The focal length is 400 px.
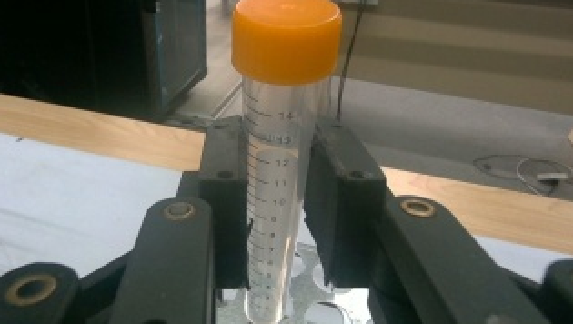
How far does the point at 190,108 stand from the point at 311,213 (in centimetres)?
187.6

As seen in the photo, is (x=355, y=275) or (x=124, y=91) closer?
(x=355, y=275)

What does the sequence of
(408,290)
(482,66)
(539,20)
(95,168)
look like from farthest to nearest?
(482,66) > (539,20) > (95,168) > (408,290)

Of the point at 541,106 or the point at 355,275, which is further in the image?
the point at 541,106

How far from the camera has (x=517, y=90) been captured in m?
1.336

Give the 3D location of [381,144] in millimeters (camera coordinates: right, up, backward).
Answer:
(405, 76, -1768)

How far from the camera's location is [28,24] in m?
1.180

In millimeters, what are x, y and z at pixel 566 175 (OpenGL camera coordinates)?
(1098, -53, -1670)

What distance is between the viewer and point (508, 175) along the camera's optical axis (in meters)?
1.651

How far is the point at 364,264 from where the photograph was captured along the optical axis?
82mm

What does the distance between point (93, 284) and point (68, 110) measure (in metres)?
0.466

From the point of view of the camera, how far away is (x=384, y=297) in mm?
77

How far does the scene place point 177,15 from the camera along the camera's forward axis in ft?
5.162

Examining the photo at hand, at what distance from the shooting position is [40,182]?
1.032ft

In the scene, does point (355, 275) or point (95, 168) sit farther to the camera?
point (95, 168)

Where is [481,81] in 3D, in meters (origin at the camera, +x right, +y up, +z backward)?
(0.629, 0.265, -1.347)

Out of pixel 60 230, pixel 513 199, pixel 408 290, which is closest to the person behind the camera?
pixel 408 290

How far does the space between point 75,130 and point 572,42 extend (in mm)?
1368

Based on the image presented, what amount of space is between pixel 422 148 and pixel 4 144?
1.655 metres

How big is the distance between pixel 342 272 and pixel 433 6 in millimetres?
1361

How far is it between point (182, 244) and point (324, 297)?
0.652 feet

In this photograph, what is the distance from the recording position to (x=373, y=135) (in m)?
1.823

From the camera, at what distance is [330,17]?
65 mm
